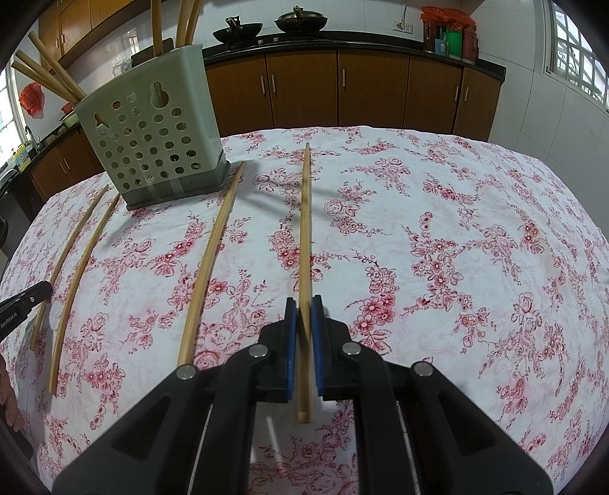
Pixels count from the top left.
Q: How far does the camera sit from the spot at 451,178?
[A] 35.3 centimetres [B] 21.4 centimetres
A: [B]
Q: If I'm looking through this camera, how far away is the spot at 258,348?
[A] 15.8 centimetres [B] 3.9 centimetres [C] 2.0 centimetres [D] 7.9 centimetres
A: [D]
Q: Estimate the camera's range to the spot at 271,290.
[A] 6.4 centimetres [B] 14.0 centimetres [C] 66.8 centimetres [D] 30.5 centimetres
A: [B]
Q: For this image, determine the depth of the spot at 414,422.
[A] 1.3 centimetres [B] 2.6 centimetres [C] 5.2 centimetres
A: [C]
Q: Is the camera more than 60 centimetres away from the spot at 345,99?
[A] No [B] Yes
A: [B]
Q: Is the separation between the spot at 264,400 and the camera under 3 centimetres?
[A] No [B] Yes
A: [A]
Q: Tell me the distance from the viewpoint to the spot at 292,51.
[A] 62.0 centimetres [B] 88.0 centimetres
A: [B]
